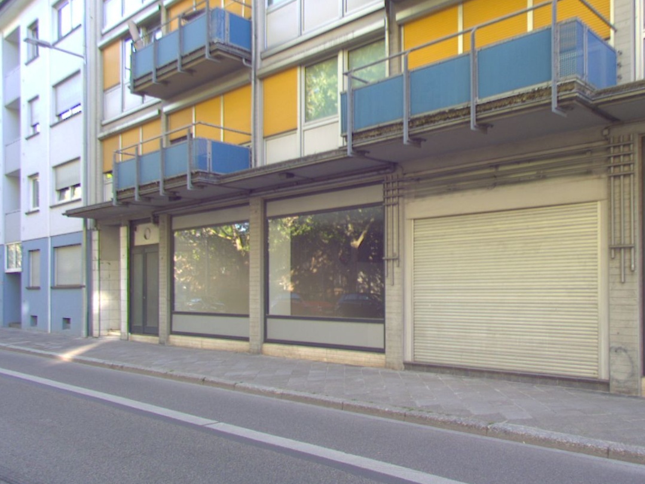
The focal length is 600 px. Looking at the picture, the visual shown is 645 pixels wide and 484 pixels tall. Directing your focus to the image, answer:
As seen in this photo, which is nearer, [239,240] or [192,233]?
[192,233]

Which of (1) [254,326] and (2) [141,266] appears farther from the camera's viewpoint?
(2) [141,266]

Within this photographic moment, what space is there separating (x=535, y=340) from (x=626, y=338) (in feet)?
4.46

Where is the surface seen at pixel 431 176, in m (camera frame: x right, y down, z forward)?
(1.87, -1.07, 10.07)

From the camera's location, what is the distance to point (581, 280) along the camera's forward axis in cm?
807

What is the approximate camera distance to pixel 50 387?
34.0ft

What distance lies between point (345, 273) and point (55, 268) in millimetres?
10242

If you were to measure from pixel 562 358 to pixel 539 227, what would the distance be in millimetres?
1892

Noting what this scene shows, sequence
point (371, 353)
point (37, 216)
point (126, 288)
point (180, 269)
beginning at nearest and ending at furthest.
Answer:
1. point (371, 353)
2. point (180, 269)
3. point (126, 288)
4. point (37, 216)

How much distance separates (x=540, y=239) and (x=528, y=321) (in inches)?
47.4

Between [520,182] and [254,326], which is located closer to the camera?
[520,182]

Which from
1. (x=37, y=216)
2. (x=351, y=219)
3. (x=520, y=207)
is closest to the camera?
(x=520, y=207)

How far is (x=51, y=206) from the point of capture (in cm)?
2200

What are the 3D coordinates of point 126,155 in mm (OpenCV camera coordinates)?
(-4891, -2085, 15665)

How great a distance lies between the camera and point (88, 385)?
10.5 m

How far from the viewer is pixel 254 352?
13.2m

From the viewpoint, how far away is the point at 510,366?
29.0 feet

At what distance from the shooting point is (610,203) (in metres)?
7.86

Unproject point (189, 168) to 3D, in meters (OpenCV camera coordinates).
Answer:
(-2.72, -1.46, 12.74)

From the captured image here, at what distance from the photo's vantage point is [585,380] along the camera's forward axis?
7.88m

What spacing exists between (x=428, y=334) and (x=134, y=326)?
10353 mm

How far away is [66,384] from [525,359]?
7810 mm

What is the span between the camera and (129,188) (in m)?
14.7
